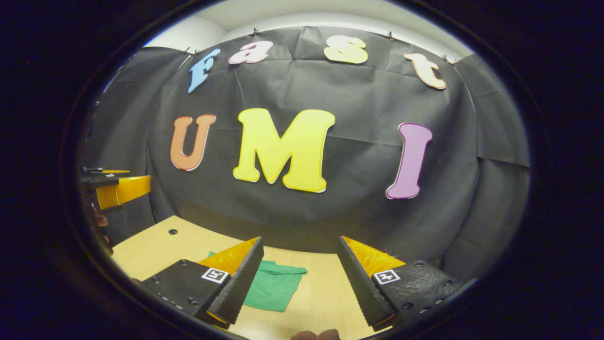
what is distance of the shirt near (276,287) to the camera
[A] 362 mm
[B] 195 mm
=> [A] 362 mm
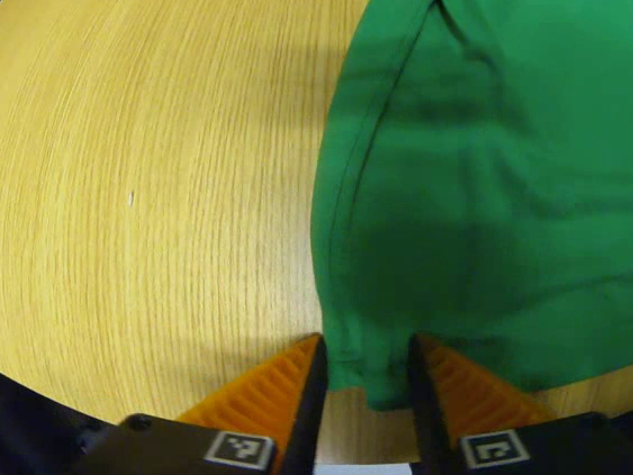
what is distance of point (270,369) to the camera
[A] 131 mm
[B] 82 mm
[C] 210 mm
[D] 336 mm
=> [A] 131 mm
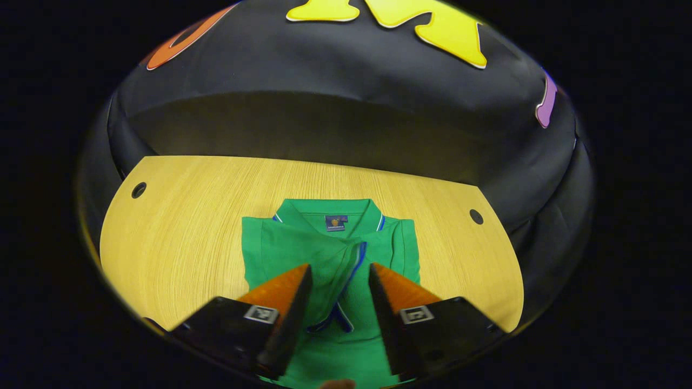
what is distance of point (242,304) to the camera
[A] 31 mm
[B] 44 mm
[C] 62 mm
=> [C] 62 mm
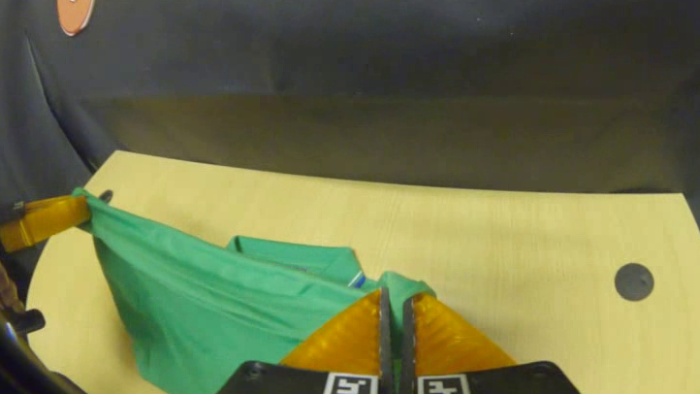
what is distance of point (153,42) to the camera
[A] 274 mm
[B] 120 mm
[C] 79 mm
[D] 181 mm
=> [A] 274 mm
